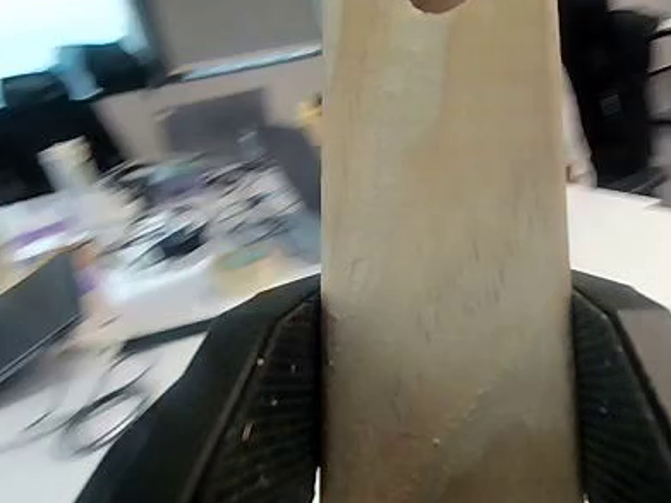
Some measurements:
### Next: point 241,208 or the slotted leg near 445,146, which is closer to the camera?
The nearer one is the slotted leg near 445,146.

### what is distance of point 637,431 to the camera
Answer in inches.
That's 2.2 inches.

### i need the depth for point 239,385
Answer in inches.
That's 2.6 inches.

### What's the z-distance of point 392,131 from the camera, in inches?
It's about 3.1 inches away.

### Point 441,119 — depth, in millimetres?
Maybe 78 millimetres.

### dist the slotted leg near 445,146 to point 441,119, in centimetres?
Around 0.4 centimetres.

